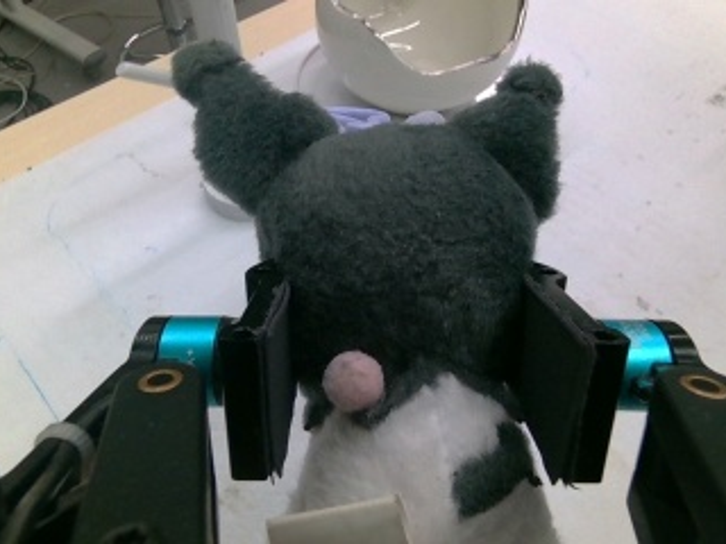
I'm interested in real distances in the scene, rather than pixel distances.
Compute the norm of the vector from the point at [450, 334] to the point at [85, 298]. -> ~26.1cm
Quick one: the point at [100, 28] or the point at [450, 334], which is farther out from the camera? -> the point at [100, 28]
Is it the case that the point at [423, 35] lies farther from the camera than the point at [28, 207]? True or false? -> true
